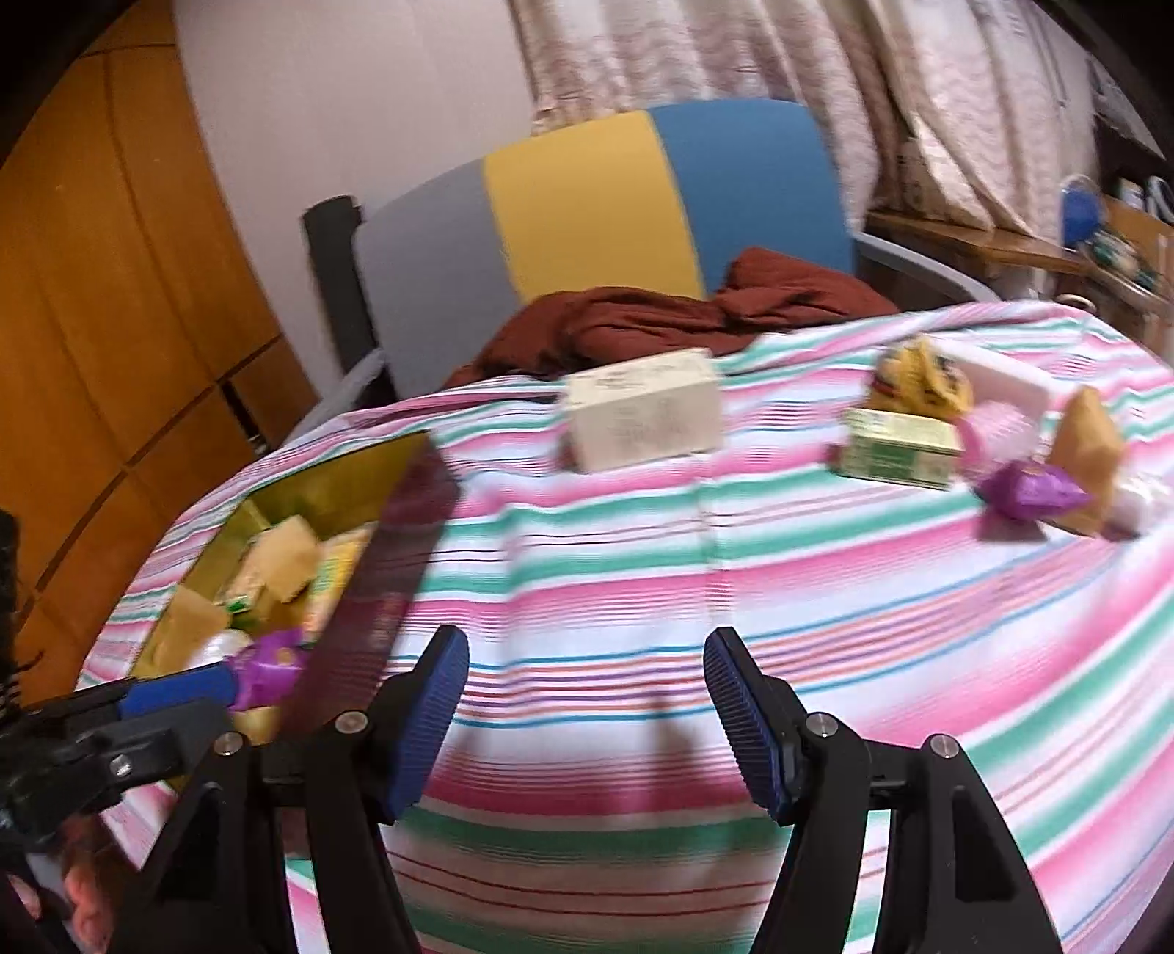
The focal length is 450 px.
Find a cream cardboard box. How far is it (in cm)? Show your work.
Position in the image: (646, 419)
Edges: (564, 425), (722, 396)
Size in pixels = √((722 - 564)² + (425 - 396)²) = 161 px
Physical size ≈ 9.7 cm
Depth = focal length × physical size / size in pixels = 450 × 9.7 / 161 = 27.1 cm
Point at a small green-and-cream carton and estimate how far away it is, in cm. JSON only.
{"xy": [899, 445], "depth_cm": 20.2}
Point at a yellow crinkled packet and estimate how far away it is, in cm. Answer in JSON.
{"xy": [921, 382], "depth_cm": 20.6}
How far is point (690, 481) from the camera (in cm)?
26.2
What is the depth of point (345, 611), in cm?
19.2
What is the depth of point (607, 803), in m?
0.14
